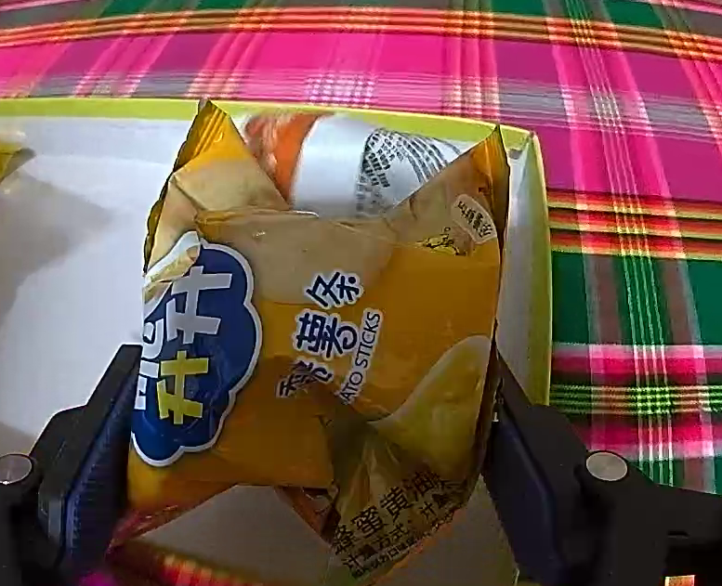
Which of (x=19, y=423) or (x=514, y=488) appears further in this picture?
(x=19, y=423)

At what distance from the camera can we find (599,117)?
23.8 cm

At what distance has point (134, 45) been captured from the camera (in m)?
0.301

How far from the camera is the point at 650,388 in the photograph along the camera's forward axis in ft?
0.545

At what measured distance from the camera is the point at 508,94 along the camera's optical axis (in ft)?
0.823

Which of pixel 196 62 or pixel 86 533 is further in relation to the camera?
pixel 196 62

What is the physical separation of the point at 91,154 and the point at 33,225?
43mm

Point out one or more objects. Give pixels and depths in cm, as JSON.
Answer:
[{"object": "yellow potato-stick bag", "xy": [333, 335], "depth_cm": 9.0}]

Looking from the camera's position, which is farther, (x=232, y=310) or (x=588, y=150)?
(x=588, y=150)

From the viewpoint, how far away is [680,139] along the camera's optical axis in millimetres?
227

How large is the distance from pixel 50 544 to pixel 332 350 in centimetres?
5.2

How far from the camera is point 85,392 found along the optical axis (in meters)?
0.173

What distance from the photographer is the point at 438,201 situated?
10.2cm

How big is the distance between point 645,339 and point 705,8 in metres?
0.268

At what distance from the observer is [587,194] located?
0.213 m

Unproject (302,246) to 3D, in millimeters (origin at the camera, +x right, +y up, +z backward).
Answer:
(-9, 7, -89)

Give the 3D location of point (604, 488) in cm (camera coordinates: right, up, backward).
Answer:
(3.7, -3.0, -7.7)

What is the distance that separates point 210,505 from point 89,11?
35.3 cm
